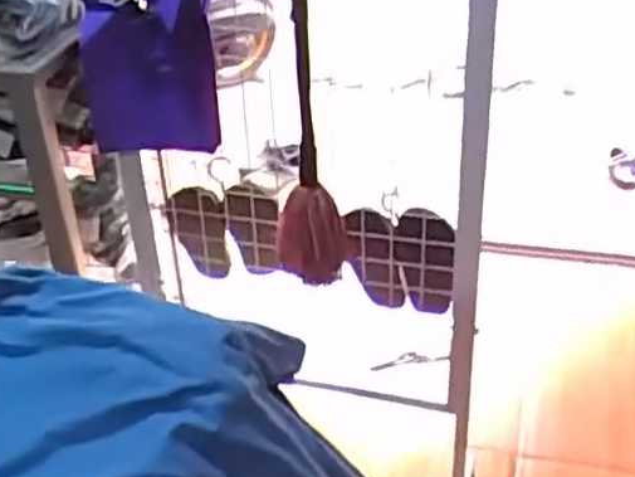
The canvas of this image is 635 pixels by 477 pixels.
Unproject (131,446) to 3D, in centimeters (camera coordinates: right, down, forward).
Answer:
(-11.6, 13.0, 55.5)

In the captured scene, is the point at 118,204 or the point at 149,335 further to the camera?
the point at 118,204

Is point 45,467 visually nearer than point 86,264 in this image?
Yes

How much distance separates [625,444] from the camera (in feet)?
6.18

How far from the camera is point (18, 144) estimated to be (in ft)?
4.81

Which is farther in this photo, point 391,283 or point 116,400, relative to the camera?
point 391,283

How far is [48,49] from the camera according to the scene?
1.27 metres

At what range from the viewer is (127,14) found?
1.24m

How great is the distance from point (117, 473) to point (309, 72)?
0.81 meters

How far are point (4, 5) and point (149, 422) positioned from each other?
821 millimetres

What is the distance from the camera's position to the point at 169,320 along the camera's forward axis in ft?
2.04

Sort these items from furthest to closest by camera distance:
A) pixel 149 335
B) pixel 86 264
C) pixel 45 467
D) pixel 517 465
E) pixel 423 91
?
pixel 517 465
pixel 86 264
pixel 423 91
pixel 149 335
pixel 45 467

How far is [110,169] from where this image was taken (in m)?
1.50

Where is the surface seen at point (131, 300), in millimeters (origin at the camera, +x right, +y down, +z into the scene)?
(-135, 45, 641)

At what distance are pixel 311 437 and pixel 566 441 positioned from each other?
137.7cm

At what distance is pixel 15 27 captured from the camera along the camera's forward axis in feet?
3.97

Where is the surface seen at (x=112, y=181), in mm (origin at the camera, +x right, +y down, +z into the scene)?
(-355, -98, 1531)

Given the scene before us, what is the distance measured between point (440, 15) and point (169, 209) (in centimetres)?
55.9

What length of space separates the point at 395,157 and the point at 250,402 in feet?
3.05

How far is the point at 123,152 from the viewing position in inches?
58.23

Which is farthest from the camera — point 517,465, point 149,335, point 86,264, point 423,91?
point 517,465

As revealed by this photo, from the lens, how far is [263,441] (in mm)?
595

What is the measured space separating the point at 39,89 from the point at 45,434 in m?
0.87
